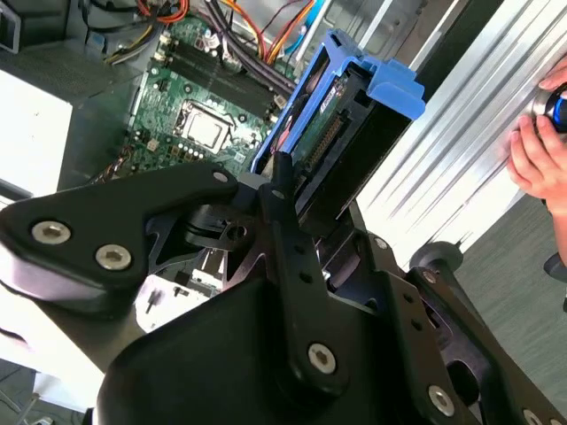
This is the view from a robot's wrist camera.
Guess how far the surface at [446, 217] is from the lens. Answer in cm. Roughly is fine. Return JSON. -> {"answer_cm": 51}
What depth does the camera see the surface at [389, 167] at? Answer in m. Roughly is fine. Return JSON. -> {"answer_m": 0.48}
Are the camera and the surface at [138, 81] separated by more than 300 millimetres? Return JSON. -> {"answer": true}
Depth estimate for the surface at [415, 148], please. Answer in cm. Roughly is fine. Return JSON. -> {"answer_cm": 47}
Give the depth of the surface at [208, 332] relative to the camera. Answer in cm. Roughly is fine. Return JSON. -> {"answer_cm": 7}
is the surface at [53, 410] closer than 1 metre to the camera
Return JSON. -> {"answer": false}
